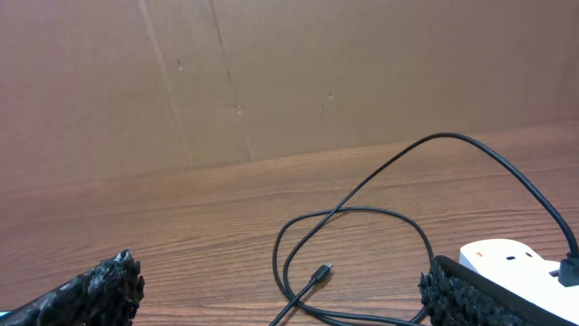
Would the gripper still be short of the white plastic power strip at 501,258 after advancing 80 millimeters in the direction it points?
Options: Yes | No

Yes

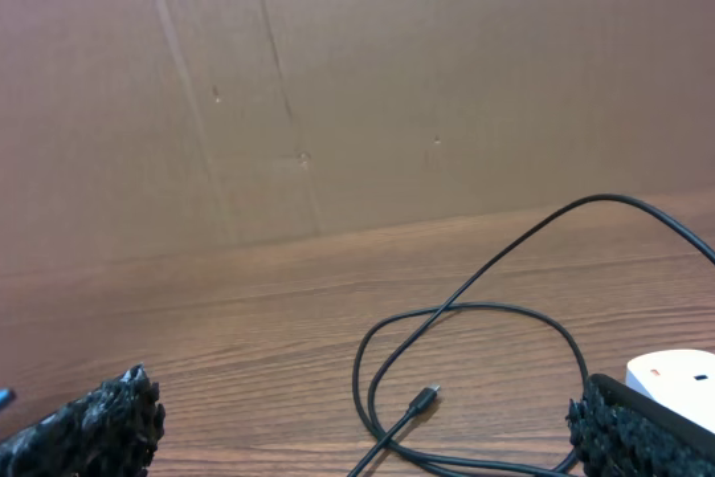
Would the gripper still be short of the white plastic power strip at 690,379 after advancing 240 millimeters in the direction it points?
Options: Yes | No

No

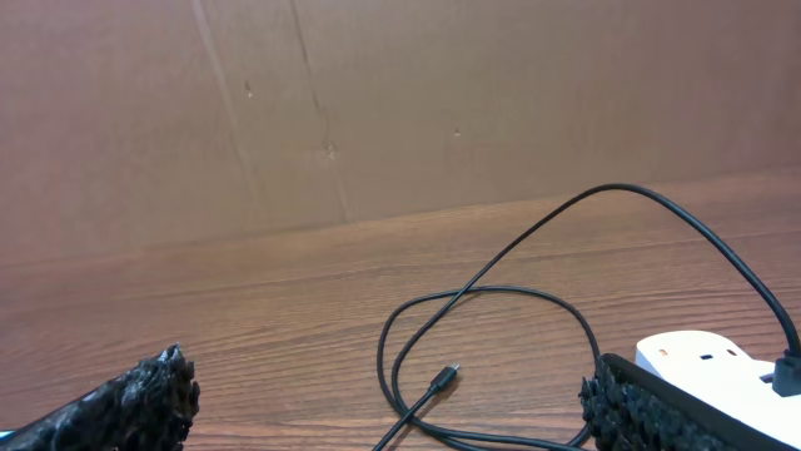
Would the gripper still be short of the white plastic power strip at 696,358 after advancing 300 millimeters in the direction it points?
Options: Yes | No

No

